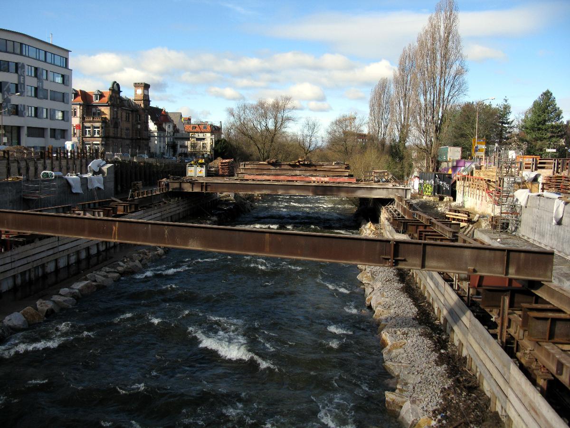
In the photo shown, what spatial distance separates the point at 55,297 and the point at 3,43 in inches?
1736

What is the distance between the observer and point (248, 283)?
23219mm

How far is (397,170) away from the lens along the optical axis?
67.0m

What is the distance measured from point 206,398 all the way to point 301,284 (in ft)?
37.4

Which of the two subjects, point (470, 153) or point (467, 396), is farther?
point (470, 153)

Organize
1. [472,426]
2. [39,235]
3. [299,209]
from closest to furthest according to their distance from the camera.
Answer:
1. [472,426]
2. [39,235]
3. [299,209]

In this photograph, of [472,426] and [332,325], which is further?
[332,325]

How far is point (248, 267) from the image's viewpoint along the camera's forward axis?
26.3m

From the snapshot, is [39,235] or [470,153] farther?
[470,153]

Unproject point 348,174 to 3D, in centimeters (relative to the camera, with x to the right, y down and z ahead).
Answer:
(624, -383, 4356)

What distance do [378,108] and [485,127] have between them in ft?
57.7

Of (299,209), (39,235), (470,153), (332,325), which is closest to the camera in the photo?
(332,325)

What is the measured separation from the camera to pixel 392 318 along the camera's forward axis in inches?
685

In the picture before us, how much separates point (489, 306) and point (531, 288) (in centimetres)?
168

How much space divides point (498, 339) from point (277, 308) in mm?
9379

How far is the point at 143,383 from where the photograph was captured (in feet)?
43.5

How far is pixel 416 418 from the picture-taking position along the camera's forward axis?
11.0m

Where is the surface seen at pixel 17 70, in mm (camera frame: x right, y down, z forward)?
(-31209, -16698, 52000)

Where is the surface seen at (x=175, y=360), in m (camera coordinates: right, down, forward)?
(-3.59, 4.83, 14.70)

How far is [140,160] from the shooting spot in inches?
2379

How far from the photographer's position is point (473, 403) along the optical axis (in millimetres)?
11523

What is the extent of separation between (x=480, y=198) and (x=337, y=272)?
54.1 feet

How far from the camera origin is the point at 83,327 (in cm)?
1702
